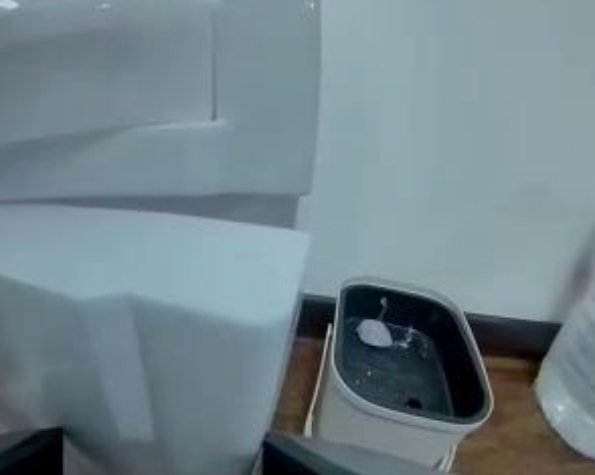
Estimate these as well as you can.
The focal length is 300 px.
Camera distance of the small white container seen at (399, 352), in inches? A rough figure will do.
Estimated at 16 inches.

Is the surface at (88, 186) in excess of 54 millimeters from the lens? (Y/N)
Y

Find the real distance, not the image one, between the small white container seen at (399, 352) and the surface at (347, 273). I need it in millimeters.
I'd say 181 millimeters.

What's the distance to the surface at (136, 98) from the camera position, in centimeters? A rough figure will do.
7 centimeters or so.

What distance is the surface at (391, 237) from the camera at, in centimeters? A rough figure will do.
I'd say 54 centimeters.

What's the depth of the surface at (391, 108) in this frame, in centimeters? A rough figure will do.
Close to 47 centimeters.

